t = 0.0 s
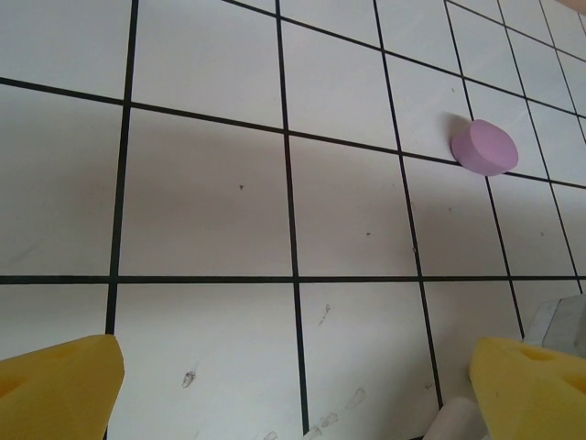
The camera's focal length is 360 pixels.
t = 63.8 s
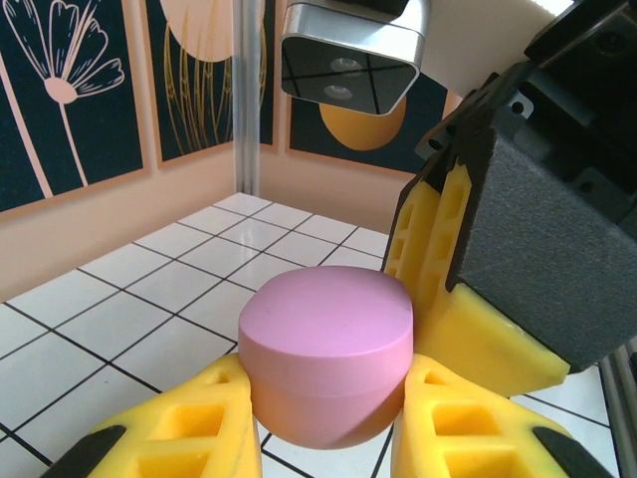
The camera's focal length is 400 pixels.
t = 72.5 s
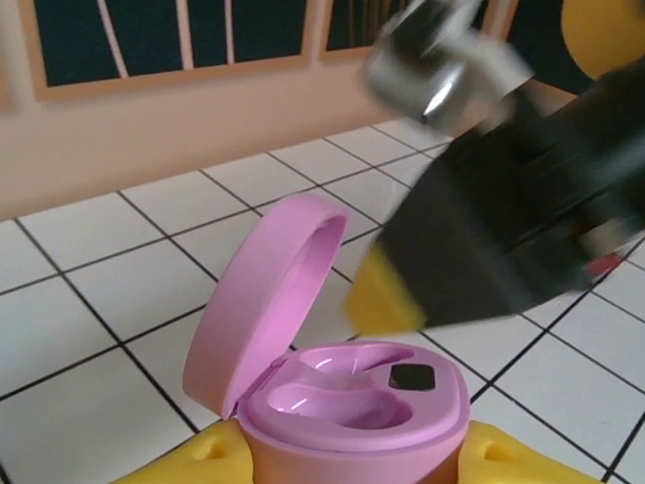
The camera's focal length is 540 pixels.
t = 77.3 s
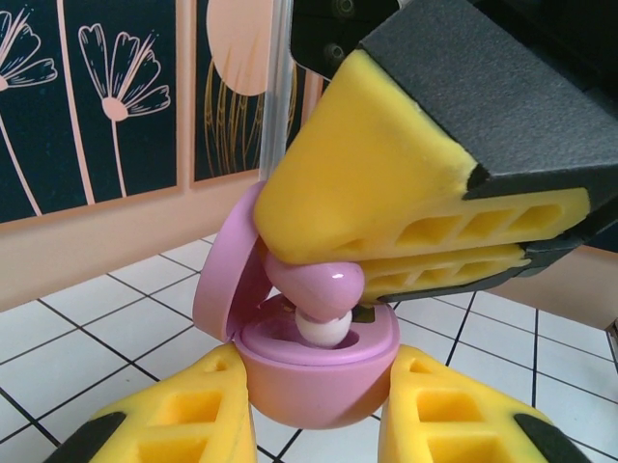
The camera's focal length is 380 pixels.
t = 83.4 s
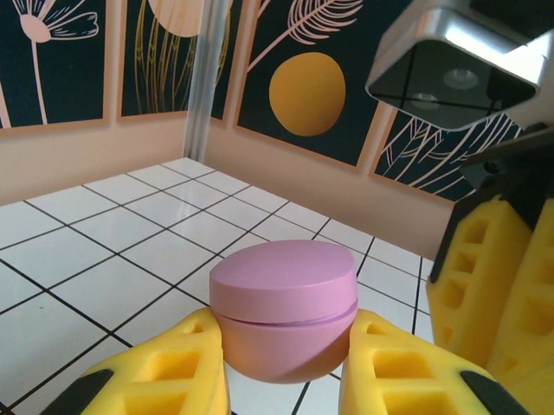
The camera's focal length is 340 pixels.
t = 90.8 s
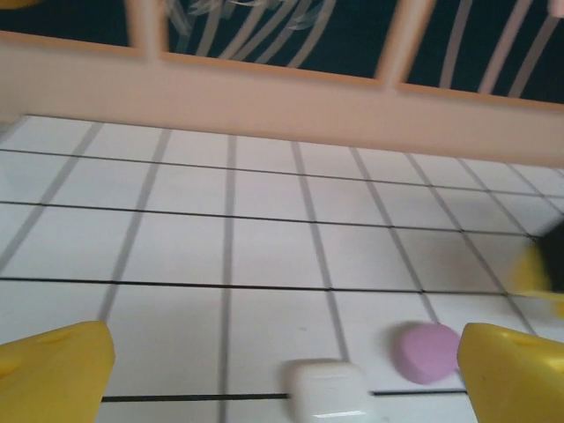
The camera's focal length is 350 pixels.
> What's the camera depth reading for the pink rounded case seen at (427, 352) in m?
about 0.286 meters
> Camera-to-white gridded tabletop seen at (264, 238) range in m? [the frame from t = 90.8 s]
about 0.384 meters
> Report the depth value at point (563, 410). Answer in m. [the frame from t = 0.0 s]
about 0.063 meters
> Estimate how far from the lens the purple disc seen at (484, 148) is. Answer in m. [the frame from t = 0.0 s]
about 0.302 meters
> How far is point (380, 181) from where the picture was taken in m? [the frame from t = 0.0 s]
about 0.270 meters
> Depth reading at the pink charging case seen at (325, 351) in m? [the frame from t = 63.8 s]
about 0.072 meters
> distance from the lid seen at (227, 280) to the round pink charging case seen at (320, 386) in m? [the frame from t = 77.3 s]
about 0.028 meters
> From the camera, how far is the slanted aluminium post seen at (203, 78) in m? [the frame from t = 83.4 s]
about 0.814 meters
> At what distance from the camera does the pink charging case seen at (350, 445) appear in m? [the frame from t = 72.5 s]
about 0.074 meters
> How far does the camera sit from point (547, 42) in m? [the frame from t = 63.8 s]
about 0.098 meters
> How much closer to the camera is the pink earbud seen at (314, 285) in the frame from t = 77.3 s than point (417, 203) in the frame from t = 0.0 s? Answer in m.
0.208 meters
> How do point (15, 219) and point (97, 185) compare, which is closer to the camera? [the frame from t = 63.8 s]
point (15, 219)
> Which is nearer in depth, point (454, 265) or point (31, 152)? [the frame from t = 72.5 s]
point (454, 265)
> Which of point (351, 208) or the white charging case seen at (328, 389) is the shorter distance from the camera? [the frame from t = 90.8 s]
the white charging case seen at (328, 389)
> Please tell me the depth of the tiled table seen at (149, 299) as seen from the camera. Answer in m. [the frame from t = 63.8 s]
about 0.533 meters
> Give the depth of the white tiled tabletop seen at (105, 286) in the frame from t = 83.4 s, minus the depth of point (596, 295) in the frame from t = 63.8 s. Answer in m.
0.323 meters
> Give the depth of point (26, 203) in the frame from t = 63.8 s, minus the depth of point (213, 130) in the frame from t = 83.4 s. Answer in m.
-0.365 meters
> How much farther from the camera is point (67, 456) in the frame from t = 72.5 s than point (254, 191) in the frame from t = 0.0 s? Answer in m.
0.093 meters
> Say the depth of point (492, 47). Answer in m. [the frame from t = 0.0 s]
about 0.401 meters
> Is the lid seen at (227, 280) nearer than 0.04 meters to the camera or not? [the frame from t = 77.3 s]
no
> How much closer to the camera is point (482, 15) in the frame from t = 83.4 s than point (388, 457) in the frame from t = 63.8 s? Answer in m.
0.269 meters
